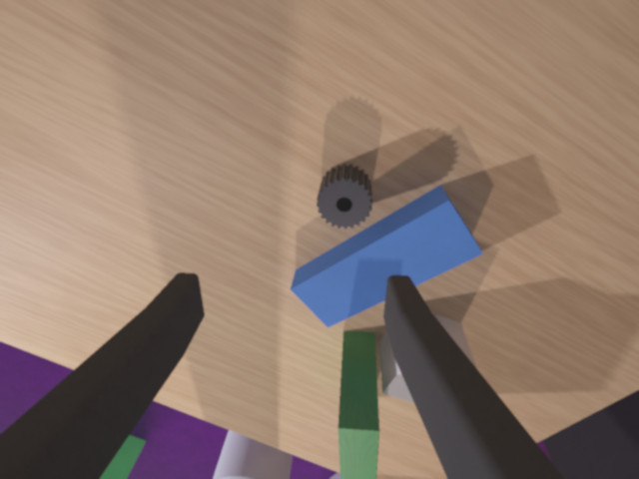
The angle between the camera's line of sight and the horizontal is 58 deg.
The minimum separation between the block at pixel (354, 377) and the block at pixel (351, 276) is 3 centimetres.
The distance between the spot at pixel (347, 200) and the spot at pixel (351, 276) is 5 centimetres.
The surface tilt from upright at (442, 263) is 90 deg.
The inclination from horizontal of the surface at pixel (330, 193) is 0 deg.
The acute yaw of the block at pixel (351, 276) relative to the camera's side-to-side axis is 38 deg.
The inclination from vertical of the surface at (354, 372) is 0 deg.
